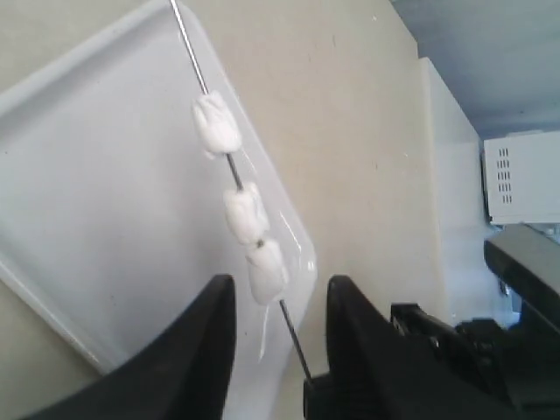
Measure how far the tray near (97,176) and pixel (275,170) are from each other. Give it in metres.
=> Roughly 0.166 m in a straight line.
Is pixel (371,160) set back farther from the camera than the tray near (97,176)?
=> Yes
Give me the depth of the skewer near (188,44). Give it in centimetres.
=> About 28.1 cm from the camera.
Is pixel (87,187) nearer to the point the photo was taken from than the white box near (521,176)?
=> Yes
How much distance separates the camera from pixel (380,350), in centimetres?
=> 8.0 cm or so.
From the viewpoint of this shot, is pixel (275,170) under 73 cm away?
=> Yes
